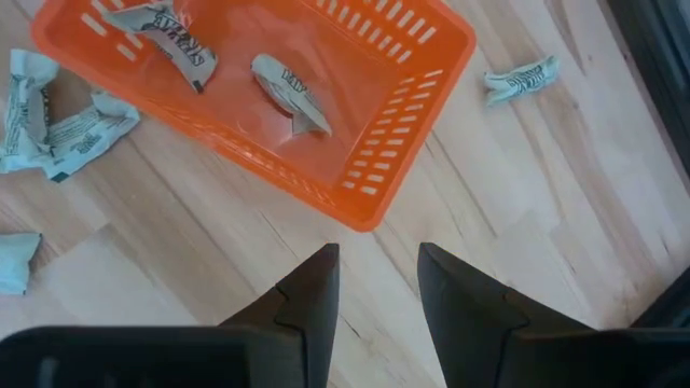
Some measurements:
To bring the fingertips to the orange tray @ (399, 162), the gripper must move 0.014 metres to the right, 0.012 metres up and 0.065 metres forward.
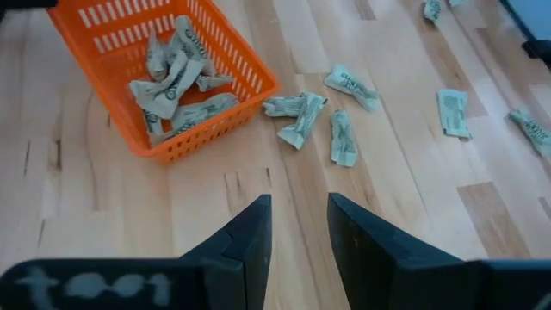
To bring the fingertips to the bin @ (164, 77), the gripper must move 0.113 metres to the left, 0.038 metres up and 0.163 metres forward.
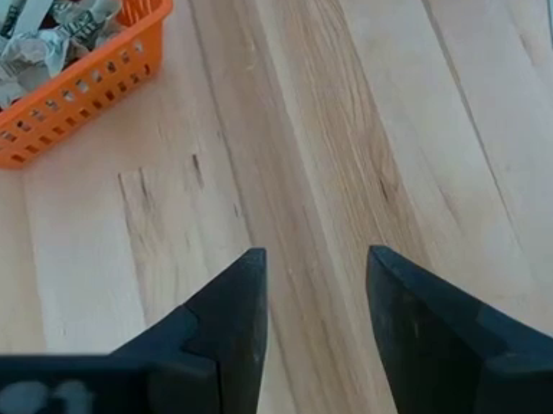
To bring the fingertips to the orange tray @ (90, 61), the gripper must move 0.082 metres to the left, 0.040 metres up and 0.084 metres forward.
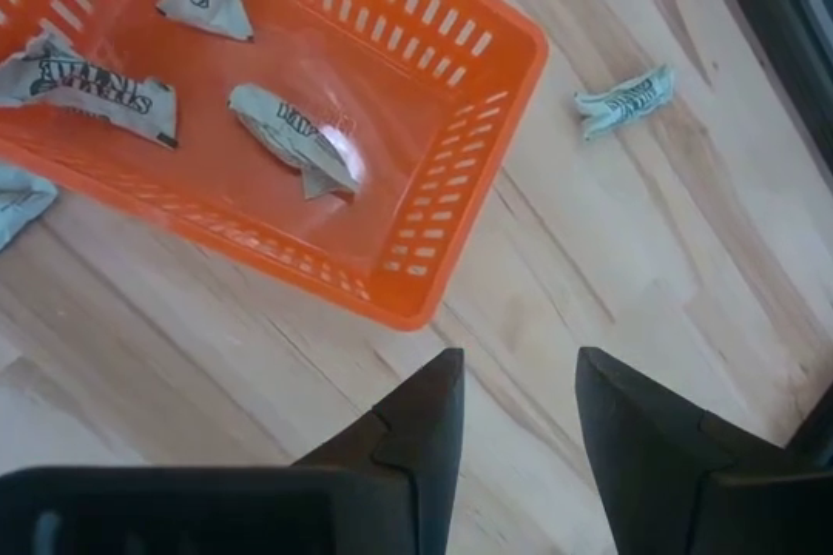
To bring the fingertips to the bin @ (326, 201), the gripper must move 0.070 metres to the left, 0.015 metres up and 0.104 metres forward.
